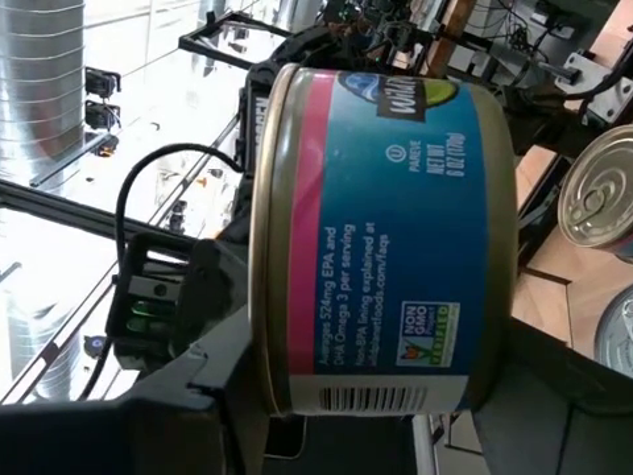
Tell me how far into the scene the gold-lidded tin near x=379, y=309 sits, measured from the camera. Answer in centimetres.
About 7.4 cm.
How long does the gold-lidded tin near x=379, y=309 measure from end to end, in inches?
2.7 in, roughly.
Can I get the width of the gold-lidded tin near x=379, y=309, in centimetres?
Around 4.6 cm, I'd say.
